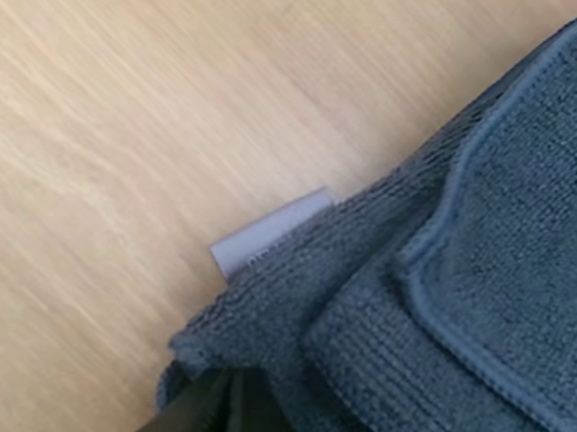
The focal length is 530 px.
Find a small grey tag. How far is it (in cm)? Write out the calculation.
Location: (272, 230)
Endpoints: (216, 264), (321, 189)
Size in pixels = √((321 - 216)² + (264 - 189)²) = 129 px
Actual size ≈ 3.5 cm
Depth = focal length · actual size / size in pixels = 530 · 3.5 / 129 = 14.4 cm
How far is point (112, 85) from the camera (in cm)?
13.3
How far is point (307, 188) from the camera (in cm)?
14.2
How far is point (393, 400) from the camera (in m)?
0.103
